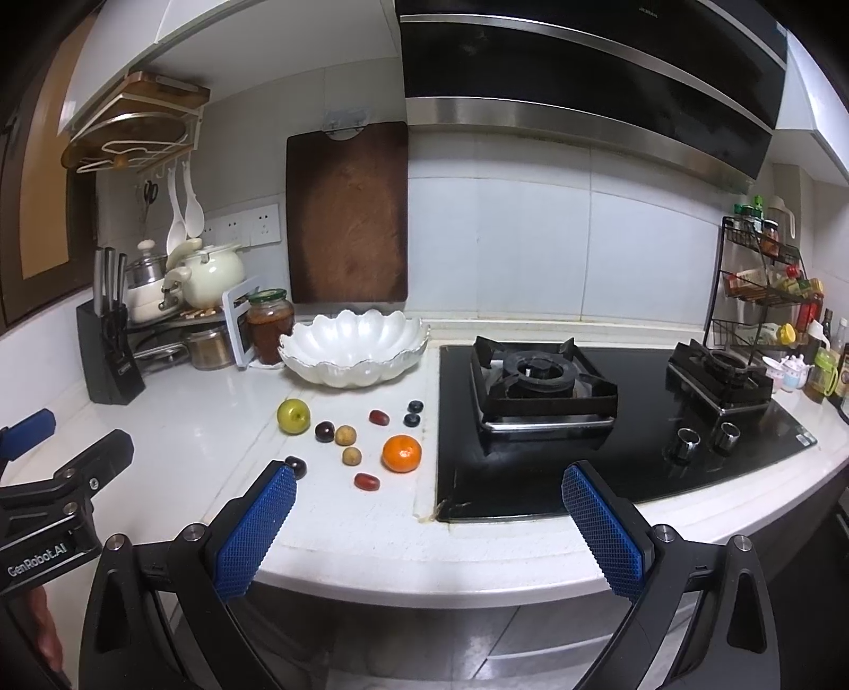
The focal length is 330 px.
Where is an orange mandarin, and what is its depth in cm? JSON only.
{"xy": [402, 453], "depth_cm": 35.1}
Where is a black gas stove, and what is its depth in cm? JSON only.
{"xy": [547, 388], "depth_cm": 44.4}
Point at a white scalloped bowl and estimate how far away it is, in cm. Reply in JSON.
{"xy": [354, 345], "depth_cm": 67.7}
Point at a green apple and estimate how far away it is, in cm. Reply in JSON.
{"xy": [293, 417], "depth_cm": 40.5}
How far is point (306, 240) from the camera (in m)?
0.629
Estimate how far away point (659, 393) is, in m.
0.489
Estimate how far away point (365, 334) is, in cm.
69.8
